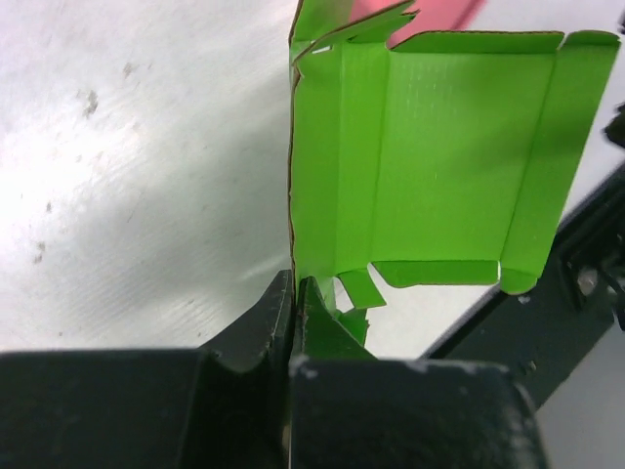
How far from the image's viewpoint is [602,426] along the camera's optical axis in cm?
43.7

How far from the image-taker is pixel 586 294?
386 millimetres

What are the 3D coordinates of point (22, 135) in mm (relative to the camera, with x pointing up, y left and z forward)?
(49, 137, 181)

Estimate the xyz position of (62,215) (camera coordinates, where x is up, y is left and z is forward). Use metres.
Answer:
(0.012, 0.125, 0.192)

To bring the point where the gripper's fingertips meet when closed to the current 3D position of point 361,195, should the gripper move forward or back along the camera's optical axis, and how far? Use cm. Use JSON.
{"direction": "forward", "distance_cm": 5.1}

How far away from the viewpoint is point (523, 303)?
1.168 ft

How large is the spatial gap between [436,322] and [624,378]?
31.9 cm

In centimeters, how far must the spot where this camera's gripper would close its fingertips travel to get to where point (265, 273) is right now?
9.6

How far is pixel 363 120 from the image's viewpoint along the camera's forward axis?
0.597 feet

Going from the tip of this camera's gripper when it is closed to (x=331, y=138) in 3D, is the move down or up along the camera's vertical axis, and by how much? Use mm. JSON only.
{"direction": "up", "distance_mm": 61}

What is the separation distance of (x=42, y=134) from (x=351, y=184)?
0.153m

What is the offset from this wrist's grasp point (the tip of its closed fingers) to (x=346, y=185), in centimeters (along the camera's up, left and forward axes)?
(4.4, -2.3, 4.4)

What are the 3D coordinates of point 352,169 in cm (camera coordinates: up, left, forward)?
(3.4, -2.1, 19.1)

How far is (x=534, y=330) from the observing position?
367 mm

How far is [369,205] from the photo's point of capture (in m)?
0.204

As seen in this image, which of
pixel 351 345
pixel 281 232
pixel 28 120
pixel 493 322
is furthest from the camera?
pixel 493 322

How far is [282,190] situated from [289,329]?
0.157 meters

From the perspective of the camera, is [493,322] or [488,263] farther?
[493,322]

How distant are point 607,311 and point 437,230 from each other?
33.5 centimetres

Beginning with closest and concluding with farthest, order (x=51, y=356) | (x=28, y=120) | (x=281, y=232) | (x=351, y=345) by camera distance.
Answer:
(x=51, y=356) < (x=351, y=345) < (x=28, y=120) < (x=281, y=232)

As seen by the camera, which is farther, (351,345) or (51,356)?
(351,345)

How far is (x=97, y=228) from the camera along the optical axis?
0.653 feet

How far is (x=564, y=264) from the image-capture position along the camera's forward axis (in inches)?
14.76

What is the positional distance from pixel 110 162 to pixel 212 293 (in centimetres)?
9.1

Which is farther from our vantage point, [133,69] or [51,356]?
[133,69]

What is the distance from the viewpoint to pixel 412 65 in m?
0.175

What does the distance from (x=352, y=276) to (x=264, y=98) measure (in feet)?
0.386
